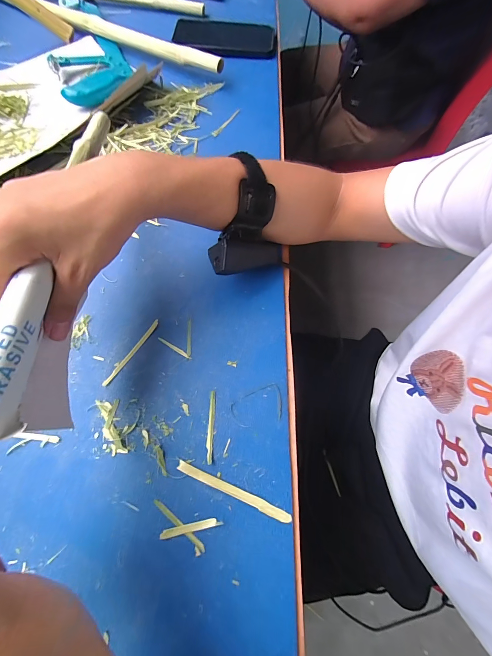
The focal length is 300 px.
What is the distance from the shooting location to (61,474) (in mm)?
261

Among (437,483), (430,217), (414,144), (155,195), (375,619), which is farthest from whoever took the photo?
(414,144)

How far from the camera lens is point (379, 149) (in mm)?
906

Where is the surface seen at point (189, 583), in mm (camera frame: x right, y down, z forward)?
(-44, 197, 230)

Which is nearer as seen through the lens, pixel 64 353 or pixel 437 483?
pixel 64 353

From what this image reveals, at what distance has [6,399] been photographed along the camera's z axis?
18.0 centimetres

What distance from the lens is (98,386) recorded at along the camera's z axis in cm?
28.8

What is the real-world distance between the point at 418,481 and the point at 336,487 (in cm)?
17.0

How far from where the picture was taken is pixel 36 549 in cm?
23.9

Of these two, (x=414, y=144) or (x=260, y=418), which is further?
(x=414, y=144)

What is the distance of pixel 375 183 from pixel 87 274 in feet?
0.948

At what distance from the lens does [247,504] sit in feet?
0.823

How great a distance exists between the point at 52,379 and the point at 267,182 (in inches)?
9.71

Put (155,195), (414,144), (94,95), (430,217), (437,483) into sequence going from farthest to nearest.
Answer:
1. (414,144)
2. (94,95)
3. (437,483)
4. (430,217)
5. (155,195)

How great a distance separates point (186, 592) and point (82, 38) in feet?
2.503

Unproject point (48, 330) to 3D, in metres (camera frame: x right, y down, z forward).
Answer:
(-0.152, 0.002, 0.229)

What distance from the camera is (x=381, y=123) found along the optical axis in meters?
0.825

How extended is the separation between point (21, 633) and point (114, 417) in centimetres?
15.7

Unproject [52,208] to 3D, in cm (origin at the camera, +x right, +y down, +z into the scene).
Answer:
(-12.6, -7.8, 19.5)

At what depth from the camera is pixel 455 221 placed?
0.261 m

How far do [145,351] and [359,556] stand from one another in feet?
1.486

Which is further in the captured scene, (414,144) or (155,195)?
(414,144)

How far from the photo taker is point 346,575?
0.466 m
